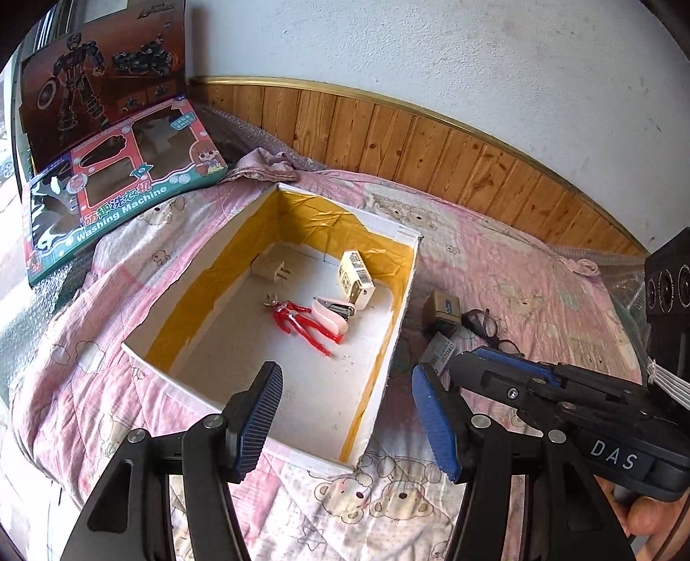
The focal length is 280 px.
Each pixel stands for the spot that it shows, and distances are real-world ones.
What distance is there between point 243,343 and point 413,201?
1.730 feet

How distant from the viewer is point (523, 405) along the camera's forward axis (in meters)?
0.096

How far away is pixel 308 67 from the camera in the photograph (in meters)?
0.502

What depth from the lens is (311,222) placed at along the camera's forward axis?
0.413 meters

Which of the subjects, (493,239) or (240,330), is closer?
(240,330)

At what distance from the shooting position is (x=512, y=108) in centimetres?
47.0

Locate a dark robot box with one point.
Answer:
[103,76]

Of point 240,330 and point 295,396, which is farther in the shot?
point 240,330

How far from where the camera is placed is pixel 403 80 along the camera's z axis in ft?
1.624

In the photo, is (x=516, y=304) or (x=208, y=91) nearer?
(x=516, y=304)

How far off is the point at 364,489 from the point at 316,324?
0.726 ft

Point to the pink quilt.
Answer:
(78, 377)

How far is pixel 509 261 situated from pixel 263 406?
679 mm

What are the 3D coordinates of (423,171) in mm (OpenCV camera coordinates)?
(198, -278, 646)

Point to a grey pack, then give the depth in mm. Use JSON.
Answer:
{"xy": [440, 355], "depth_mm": 364}

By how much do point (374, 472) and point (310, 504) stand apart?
3.22 inches

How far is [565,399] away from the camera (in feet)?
0.243

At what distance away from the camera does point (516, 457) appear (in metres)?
0.057

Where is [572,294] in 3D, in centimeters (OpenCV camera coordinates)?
(64.5, 2.8, 58.4)

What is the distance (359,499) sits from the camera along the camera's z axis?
23.1 cm
